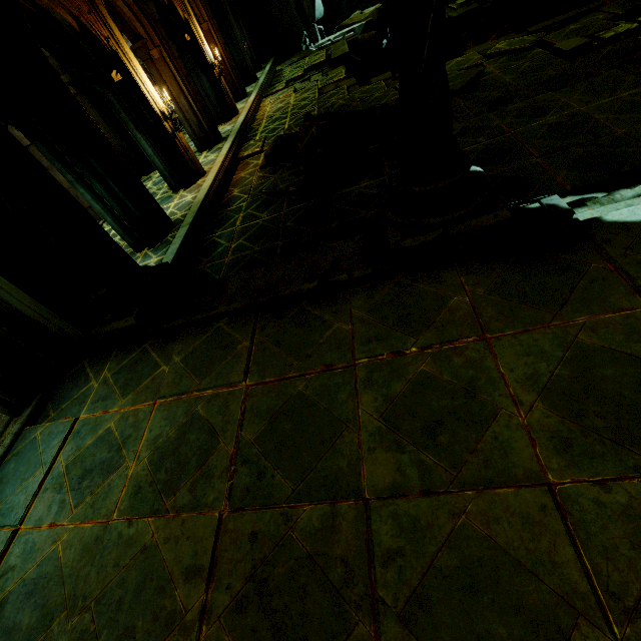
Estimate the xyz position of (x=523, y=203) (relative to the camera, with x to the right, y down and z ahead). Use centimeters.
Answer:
(217, -125, 342)

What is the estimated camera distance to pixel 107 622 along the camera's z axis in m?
2.19

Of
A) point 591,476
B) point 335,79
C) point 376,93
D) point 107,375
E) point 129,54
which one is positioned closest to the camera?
point 591,476

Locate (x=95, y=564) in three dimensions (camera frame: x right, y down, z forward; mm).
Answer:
(-1744, 1892, 2486)

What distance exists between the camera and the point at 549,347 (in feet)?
7.83

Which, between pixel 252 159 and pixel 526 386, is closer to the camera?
pixel 526 386

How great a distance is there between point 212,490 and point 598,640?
7.89 ft

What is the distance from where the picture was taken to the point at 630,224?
2775mm

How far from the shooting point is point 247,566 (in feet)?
7.04

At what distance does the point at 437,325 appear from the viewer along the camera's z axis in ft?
9.21

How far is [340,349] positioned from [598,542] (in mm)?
2070

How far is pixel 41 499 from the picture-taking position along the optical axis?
3.14 m

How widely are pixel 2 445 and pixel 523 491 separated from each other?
5.30 metres

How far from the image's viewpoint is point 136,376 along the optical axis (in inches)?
152

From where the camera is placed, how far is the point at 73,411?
3.89m

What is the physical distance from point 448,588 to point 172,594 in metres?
1.79

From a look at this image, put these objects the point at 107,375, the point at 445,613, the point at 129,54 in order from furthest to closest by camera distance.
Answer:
the point at 129,54
the point at 107,375
the point at 445,613

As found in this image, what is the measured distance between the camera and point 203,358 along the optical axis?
3.59m

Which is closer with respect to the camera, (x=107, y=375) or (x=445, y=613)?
(x=445, y=613)

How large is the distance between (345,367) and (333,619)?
5.55 feet

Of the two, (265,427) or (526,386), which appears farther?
(265,427)

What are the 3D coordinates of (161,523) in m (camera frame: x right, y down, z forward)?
(-1.25, 1.59, 2.51)

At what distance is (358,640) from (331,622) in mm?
168
